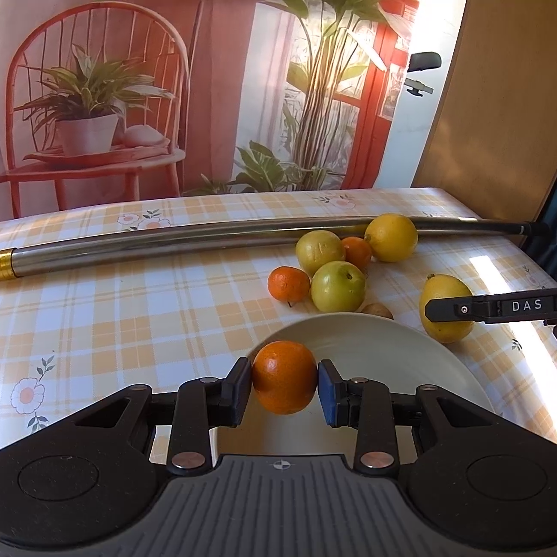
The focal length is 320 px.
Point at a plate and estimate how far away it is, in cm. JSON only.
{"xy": [379, 348], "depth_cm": 24.1}
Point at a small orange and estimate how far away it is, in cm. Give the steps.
Location: (287, 283)
Opposite edges: (268, 276), (308, 292)
Apparent span = √((308 - 268)² + (292 - 276)²) = 43 px
Real span ≈ 3.6 cm
Distance = focal length · real span / apparent span = 320 · 3.6 / 43 = 26.8 cm
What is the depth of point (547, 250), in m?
0.56
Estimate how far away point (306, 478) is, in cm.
5.4
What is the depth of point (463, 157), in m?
0.59
